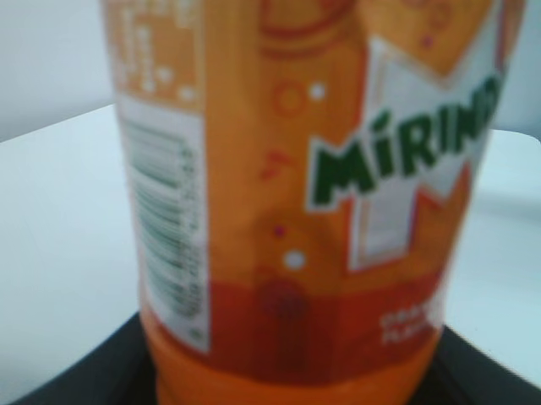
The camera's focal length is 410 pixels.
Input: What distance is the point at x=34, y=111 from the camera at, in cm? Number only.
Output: 48.9
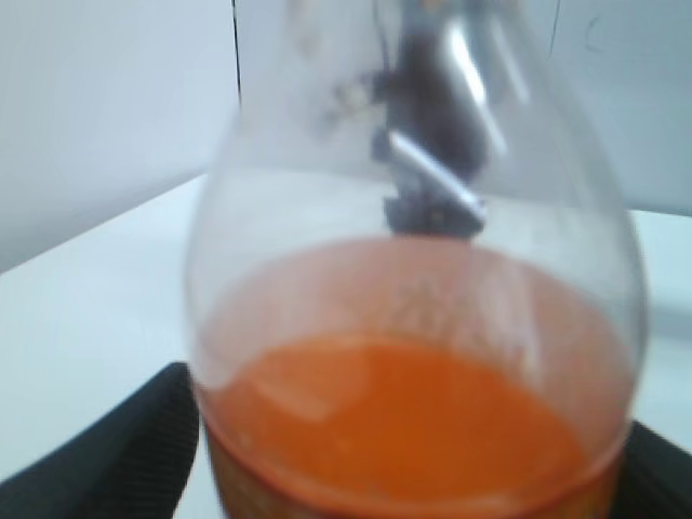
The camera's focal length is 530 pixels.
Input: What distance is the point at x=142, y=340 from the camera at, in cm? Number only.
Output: 34.9
